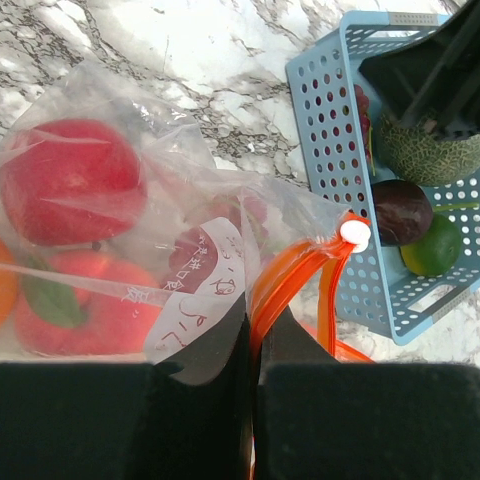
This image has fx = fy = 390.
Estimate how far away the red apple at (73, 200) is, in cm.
24.8
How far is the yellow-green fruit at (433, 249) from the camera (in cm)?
44.4
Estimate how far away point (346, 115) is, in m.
0.334
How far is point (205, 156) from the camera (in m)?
0.324
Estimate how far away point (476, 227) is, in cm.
48.6
